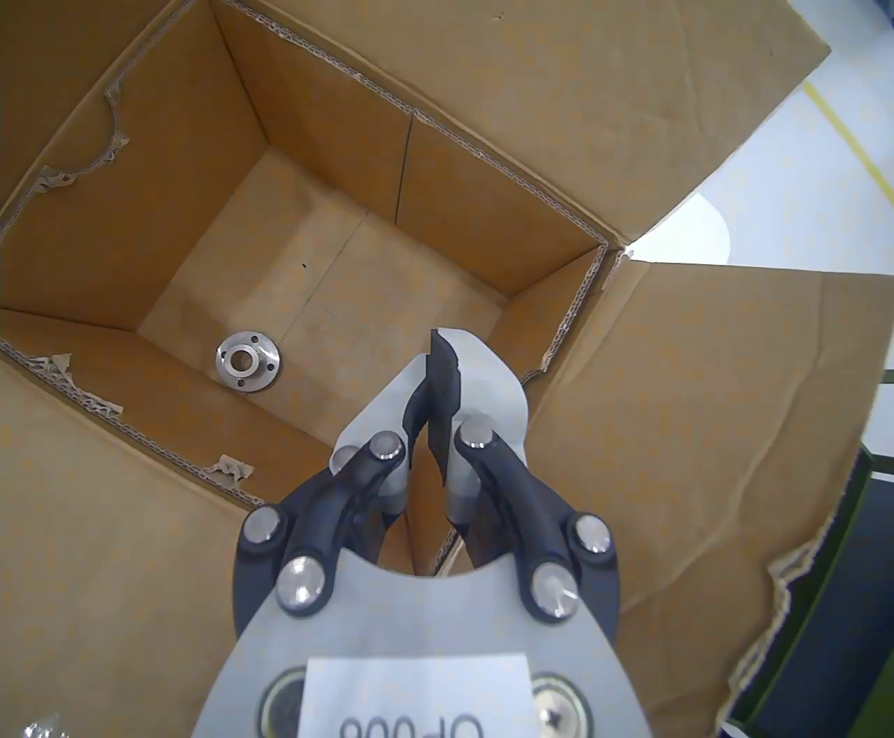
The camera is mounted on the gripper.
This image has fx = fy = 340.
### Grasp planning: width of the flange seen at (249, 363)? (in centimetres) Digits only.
5.7

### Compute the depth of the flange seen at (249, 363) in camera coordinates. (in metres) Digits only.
0.309

